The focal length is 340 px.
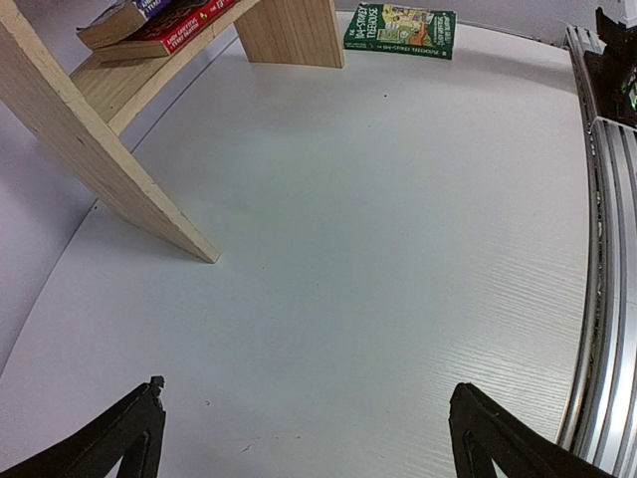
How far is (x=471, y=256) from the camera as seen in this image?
12.87 inches

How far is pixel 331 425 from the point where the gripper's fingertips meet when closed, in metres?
0.22

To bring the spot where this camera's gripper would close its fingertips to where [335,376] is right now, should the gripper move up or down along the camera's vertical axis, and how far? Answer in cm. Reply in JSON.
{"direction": "down", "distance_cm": 8.2}

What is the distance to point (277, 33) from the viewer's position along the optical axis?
1.685 feet

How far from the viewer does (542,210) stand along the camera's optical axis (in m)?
0.33

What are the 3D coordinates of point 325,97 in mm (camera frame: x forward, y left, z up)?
(497, -26, 211)

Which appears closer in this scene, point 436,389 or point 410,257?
point 436,389

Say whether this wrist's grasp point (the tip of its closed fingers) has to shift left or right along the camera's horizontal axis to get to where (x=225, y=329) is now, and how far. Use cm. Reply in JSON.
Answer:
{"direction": "left", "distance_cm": 8.9}

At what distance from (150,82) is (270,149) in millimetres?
243

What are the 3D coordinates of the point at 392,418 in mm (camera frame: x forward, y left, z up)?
(268, -75, -167)

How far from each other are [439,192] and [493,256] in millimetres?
98

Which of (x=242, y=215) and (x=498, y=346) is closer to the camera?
(x=498, y=346)

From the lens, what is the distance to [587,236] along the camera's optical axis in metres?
0.30

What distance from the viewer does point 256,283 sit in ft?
1.20

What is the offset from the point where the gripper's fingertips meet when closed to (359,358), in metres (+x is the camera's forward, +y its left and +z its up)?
(0.210, -0.048, -0.065)

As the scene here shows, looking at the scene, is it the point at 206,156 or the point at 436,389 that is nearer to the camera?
the point at 436,389

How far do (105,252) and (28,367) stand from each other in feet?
0.76

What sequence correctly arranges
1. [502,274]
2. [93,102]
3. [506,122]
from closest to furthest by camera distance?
[93,102] < [502,274] < [506,122]

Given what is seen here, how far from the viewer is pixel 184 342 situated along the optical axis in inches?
13.66

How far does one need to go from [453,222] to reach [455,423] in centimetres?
29.4

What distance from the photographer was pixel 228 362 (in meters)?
0.33

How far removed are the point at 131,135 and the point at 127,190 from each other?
32.9cm

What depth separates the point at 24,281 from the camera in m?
0.42

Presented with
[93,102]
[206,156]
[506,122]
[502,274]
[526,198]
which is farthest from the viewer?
[206,156]

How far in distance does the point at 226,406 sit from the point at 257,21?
577 mm

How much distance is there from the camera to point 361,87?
0.49 metres

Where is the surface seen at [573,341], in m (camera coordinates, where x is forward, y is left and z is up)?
(0.256, -0.264, -0.108)
